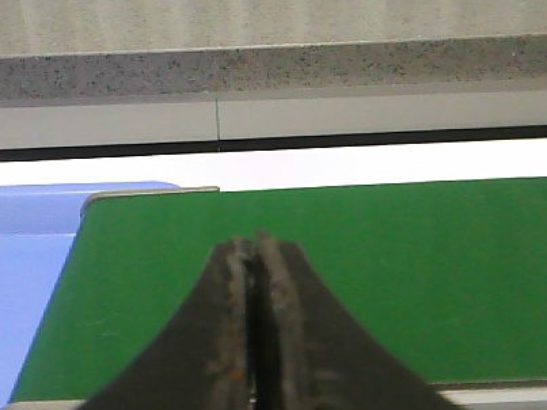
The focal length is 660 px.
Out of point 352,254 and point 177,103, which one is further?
point 177,103

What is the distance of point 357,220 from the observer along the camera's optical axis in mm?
351

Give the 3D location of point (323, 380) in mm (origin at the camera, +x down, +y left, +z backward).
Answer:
(19, -5, -76)

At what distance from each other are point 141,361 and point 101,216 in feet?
0.96

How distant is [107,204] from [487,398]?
21.7 cm

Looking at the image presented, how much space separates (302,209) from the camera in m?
0.36

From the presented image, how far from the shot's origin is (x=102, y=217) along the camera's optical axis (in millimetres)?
359

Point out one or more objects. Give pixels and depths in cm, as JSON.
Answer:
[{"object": "green belt", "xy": [399, 273], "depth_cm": 31.3}]

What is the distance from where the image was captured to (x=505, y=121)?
577 mm

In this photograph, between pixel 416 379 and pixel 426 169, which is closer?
pixel 416 379

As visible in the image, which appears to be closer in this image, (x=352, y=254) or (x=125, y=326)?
(x=125, y=326)

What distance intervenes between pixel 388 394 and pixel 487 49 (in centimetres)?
50.6

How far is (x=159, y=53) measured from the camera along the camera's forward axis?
519 millimetres

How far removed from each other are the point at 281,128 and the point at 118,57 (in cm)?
14.9

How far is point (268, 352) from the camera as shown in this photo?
0.320 feet

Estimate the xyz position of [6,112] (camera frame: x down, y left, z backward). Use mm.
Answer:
(-77, 222, -542)

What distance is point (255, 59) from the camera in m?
0.53

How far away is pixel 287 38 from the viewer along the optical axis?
0.54 m
